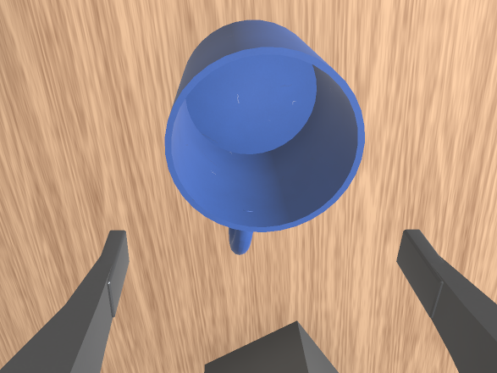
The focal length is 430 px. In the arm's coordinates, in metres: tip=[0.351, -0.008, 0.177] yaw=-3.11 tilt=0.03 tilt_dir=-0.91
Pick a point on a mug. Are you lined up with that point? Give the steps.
Mug: at (262, 131)
Where the gripper would land: (245, 131)
Offset right in the image ≈ 0.011 m
Offset up in the image ≈ 0.000 m
Image right, in the arm's axes = (cos(yaw), sin(yaw)) = (cos(-3.11), sin(-3.11)) = (-1.000, -0.032)
Image up, in the arm's axes = (-sin(yaw), cos(yaw)) = (0.032, -1.000)
Move = offset right * image right + offset up * image up = 0.011 * (-1.000, -0.032) + 0.000 * (0.032, -1.000) = (-0.011, 0.000) m
Target = tip + move = (0.351, -0.008) + (-0.011, 0.000) = (0.340, -0.008) m
Length of the move = sqrt((-0.011)^2 + 0.000^2) = 0.011 m
Lined up (within 0.02 m)? 0.011 < 0.02, so yes
